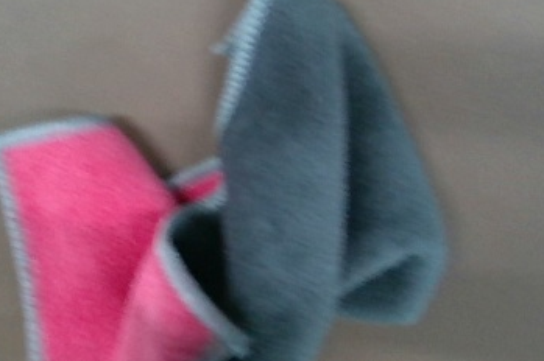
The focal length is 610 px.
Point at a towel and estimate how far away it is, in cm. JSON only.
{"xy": [186, 299], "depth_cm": 17.2}
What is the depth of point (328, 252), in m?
0.186
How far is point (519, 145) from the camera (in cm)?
21.4
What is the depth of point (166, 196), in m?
0.221
